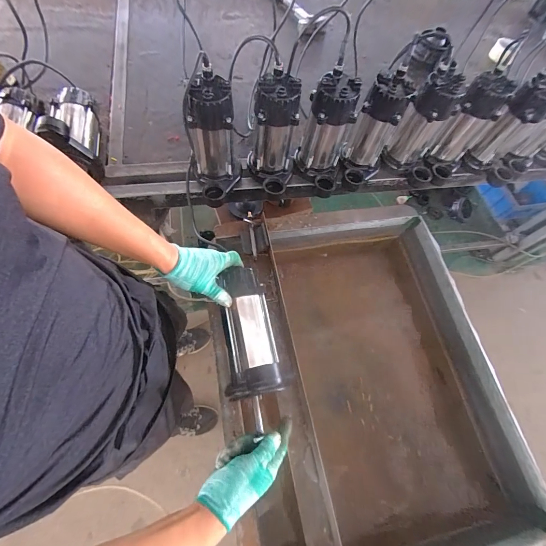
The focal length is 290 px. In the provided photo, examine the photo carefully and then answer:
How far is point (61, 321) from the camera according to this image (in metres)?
0.26

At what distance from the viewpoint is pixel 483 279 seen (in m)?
1.55

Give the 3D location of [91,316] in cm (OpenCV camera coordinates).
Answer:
(-18.7, 4.5, 29.9)

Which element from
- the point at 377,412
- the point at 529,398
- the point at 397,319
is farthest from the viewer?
the point at 529,398

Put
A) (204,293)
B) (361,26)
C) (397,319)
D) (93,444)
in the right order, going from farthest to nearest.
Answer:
(361,26) > (397,319) > (204,293) > (93,444)

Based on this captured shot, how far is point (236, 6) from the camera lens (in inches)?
40.52

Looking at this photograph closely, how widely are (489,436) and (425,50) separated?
1.16 m

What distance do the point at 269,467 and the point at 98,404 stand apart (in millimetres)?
260

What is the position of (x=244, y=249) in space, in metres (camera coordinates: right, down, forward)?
(-0.067, -0.055, 0.685)

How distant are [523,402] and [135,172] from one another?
1.89 meters

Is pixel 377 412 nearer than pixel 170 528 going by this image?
No

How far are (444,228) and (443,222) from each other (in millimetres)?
35

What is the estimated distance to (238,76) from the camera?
89.1 cm

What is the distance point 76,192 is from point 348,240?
2.167ft

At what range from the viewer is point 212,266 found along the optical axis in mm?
500

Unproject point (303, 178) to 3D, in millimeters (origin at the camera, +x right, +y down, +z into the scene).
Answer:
(80, -247, 755)

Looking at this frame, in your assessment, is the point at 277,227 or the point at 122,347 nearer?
the point at 122,347

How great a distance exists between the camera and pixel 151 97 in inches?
33.43

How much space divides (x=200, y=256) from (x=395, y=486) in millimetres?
657

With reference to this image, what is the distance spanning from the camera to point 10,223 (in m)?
0.21

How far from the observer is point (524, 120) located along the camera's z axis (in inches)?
26.79

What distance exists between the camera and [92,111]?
2.302 feet

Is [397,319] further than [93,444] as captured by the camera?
Yes
